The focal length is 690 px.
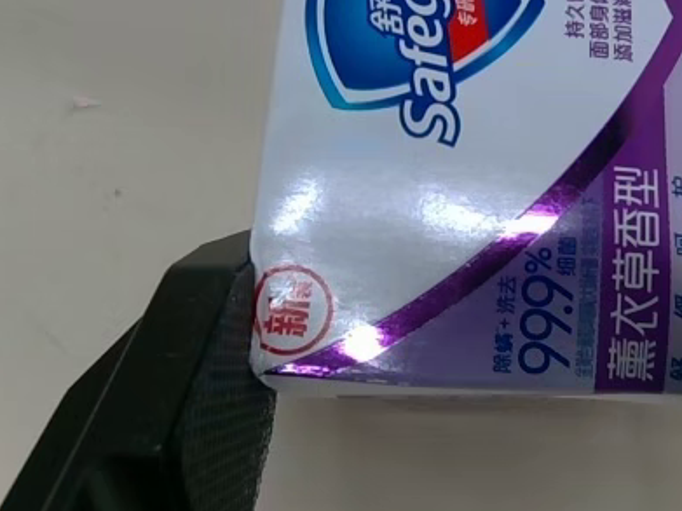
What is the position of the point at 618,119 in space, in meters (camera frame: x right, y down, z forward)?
(0.033, -0.016, 0.077)

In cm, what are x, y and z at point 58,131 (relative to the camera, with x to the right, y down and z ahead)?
(-4.8, -2.1, 12.0)

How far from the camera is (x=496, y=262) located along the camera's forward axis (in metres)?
0.075

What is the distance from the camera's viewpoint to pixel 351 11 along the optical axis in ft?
0.274

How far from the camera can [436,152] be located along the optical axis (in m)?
0.079

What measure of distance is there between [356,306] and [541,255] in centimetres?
2.2

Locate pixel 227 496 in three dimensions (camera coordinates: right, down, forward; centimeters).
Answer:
(-1.2, 2.5, 7.6)

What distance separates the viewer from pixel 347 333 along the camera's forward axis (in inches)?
3.04

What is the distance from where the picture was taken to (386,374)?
7.6 centimetres

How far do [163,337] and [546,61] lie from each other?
0.054 m

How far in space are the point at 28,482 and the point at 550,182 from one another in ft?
0.197

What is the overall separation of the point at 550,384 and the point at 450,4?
0.047 m

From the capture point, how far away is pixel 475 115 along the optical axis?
0.079 metres

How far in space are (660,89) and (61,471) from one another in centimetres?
7.5

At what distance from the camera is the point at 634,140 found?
7.6 cm

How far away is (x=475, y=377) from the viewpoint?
7.5cm

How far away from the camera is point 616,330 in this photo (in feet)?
0.238

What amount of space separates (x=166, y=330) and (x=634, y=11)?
0.067 meters
